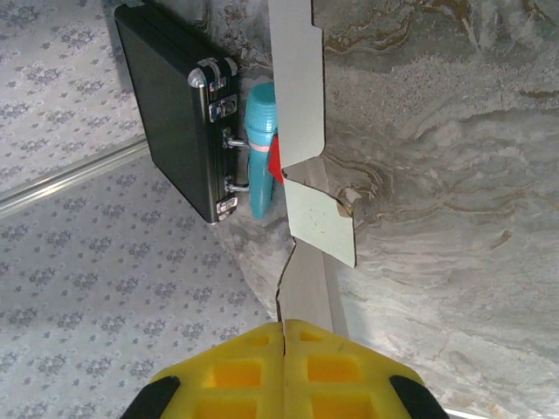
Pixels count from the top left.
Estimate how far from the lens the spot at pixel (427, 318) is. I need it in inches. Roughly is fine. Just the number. 15
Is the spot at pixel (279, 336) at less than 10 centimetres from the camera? yes
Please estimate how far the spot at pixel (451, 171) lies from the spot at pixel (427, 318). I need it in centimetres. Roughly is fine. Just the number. 19
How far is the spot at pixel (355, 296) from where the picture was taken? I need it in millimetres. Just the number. 472
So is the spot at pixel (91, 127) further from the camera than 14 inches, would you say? yes
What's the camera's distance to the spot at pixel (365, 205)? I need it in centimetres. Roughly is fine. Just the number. 36
